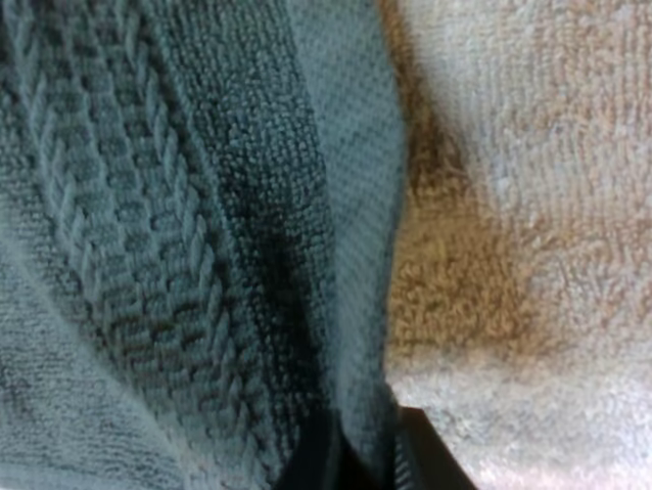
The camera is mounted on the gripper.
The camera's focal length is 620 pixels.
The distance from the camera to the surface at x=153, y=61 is 13.8 cm.
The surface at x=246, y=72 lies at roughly 14.0 cm from the camera.
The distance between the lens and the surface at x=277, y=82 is 14.0 cm.
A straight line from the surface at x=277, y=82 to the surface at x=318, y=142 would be 1.6 cm long.
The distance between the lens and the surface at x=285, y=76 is 13.9 cm.
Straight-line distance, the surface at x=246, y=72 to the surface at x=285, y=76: 0.9 cm.
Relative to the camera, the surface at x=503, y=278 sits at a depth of 15.3 cm.
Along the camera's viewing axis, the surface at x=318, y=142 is 13.9 cm out.
